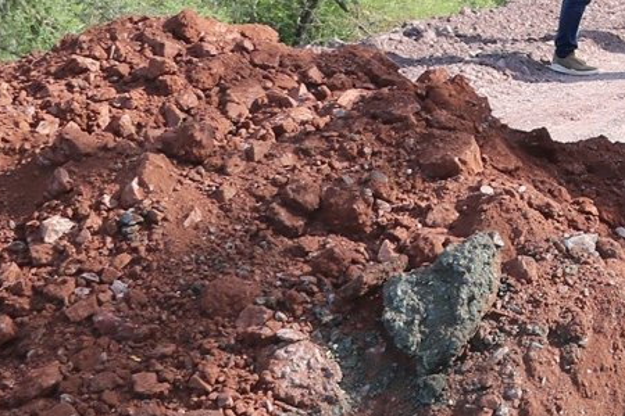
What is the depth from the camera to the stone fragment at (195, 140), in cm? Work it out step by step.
Edges: (159, 140), (224, 140)
Real size across the line of sight ≈ 22.5 cm
Size in the image = 224 - 159 = 65 px
Focal length ≈ 1440 px
Distance from the camera = focal length · real size / size in the image = 1440 · 22.5 / 65 = 498.5 cm
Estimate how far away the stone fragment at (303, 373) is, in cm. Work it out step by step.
Edges: (264, 375), (341, 375)
Real size across the line of sight ≈ 21.8 cm
Size in the image = 341 - 264 = 77 px
Distance from the camera = focal length · real size / size in the image = 1440 · 21.8 / 77 = 407.7 cm
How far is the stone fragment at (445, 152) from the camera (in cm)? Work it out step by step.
Edges: (416, 156), (481, 156)
Real size across the line of sight ≈ 21.8 cm
Size in the image = 481 - 416 = 65 px
Distance from the camera = focal length · real size / size in the image = 1440 · 21.8 / 65 = 483.0 cm
